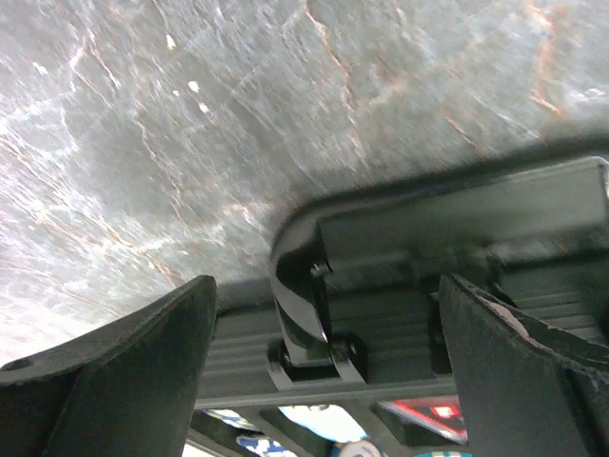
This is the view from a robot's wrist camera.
Can you measure the surface at <7, 98> to the surface at <399, 335>? No need to be exact. Write numbers in words.
=> One hundred fifty-seven millimetres
Compute the norm of the vector from the surface at <272, 161> to the surface at <235, 324>. No need to be exact. Write numbers in words.
=> Ninety-three millimetres
Guess how far the surface at <399, 335> is from the lens. No need to be exact. Write numbers in words.
=> One hundred sixty millimetres
Work out how far the surface at <551, 180> is from the surface at <328, 326>. No need to be exact. Write numbers in words.
=> Ninety millimetres
How far from the camera would you say the surface at <551, 180> is? No need to be exact. Write numbers in words.
=> One hundred sixteen millimetres
the surface at <272, 161> or the surface at <235, 324> nearer to camera
=> The surface at <272, 161>
How much distance separates the camera from the surface at <293, 313>? No need to be exact. Write numbers in words.
=> One hundred fifty-five millimetres
